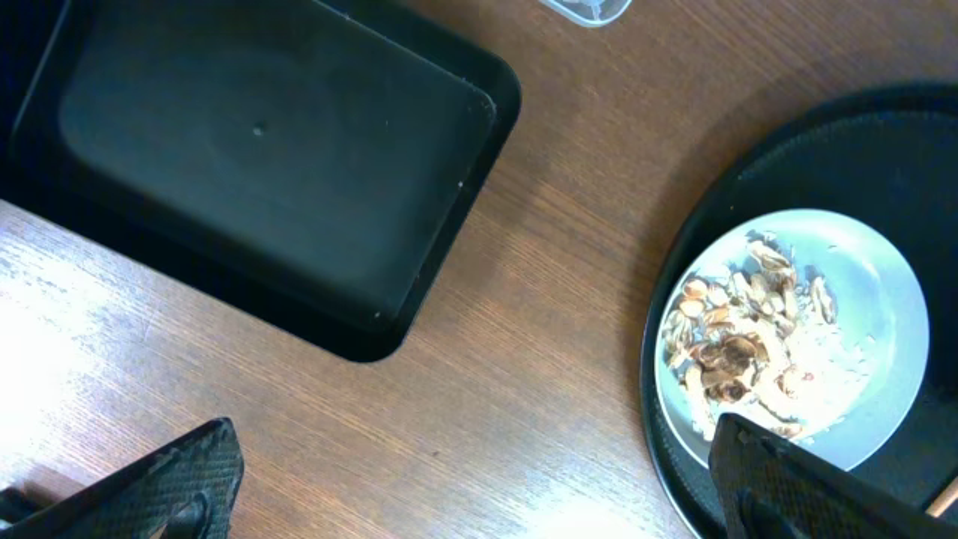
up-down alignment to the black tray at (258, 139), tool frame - up by 15 millimetres
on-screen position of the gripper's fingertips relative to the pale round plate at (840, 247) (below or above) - below
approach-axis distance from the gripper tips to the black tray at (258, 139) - 226 millimetres
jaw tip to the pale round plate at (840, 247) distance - 328 millimetres
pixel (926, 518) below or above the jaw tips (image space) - below
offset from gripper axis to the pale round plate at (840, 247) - right by 237 millimetres; down by 53 millimetres
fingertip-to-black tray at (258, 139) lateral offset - left by 134 millimetres
